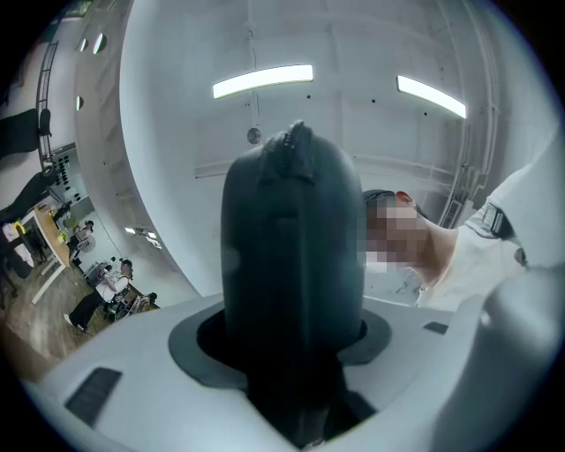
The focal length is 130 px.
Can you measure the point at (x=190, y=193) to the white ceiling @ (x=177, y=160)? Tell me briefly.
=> 70 cm
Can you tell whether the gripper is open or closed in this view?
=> No, separate jaws can't be made out clearly enough to tell whether it is open or closed.
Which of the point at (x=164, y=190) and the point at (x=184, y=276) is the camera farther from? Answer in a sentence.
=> That's the point at (x=184, y=276).
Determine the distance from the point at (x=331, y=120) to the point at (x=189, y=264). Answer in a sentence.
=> It's about 373 cm.
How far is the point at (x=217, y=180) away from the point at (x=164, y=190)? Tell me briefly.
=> roughly 99 cm
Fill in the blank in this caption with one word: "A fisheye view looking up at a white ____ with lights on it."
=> Ceiling
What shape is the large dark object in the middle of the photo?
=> Upright block with a rounded top
